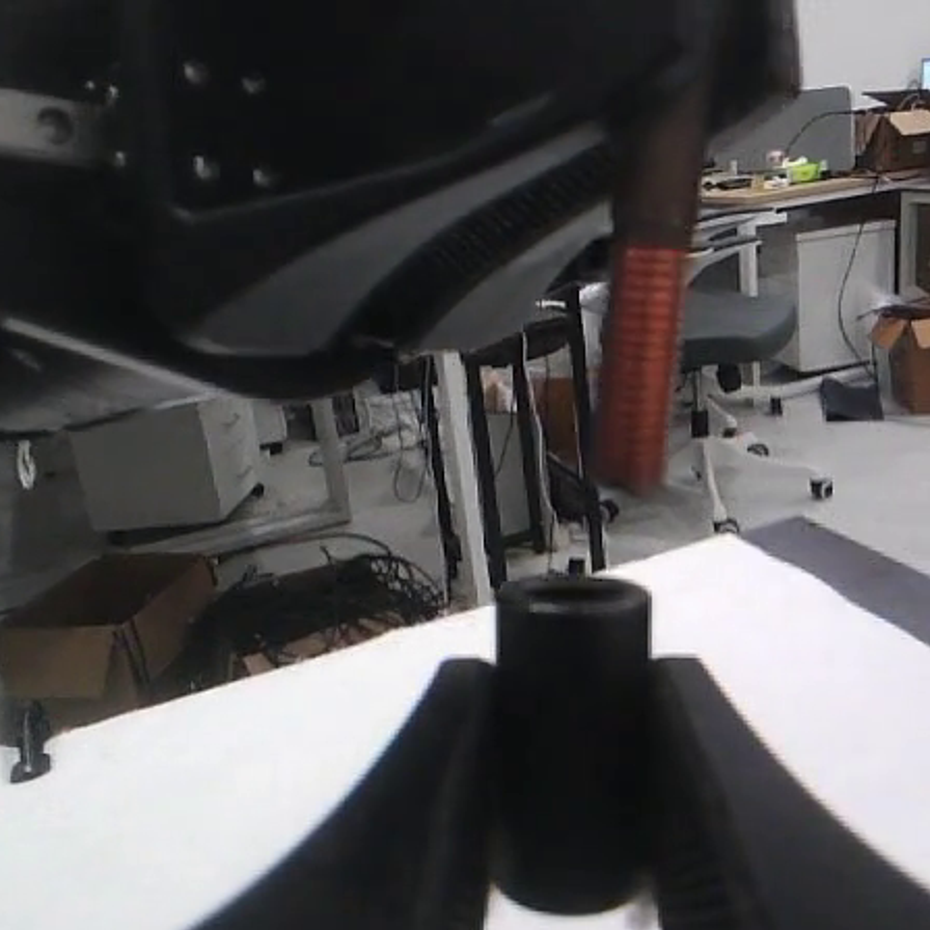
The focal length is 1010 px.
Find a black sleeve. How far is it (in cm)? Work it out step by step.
Position in the image: (571, 737)
Edges: (573, 576), (573, 914)
Size in pixels = 914 - 576 = 338 px
Physical size ≈ 3.5 cm
Depth = focal length × physical size / size in pixels = 1010 × 3.5 / 338 = 10.5 cm
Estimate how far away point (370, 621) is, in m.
1.892
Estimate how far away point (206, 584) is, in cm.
222.3
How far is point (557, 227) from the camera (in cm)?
12.1
